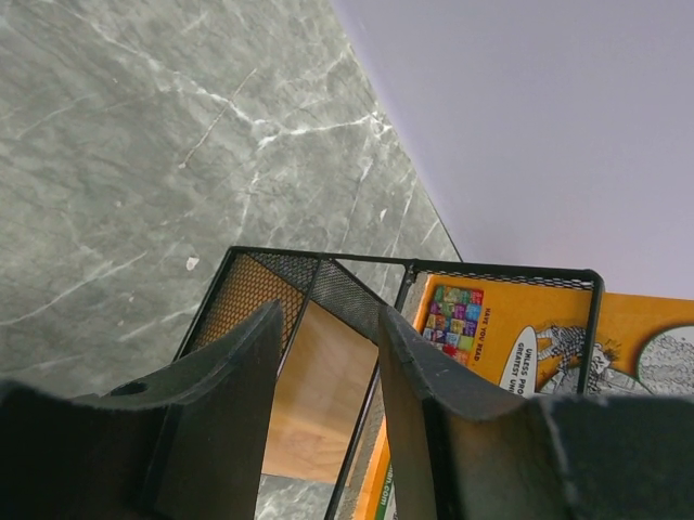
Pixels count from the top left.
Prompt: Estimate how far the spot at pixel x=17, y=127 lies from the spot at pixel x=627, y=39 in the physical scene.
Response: ~40.9 cm

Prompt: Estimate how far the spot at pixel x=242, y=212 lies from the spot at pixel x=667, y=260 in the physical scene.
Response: ~51.0 cm

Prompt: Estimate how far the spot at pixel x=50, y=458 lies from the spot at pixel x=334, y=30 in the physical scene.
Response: ~42.9 cm

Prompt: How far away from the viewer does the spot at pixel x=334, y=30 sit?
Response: ~39.7 cm

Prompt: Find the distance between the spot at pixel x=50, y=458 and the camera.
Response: ~3.9 cm

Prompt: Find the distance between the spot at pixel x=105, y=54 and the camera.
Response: ~24.2 cm

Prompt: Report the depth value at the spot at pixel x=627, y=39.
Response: ~32.0 cm

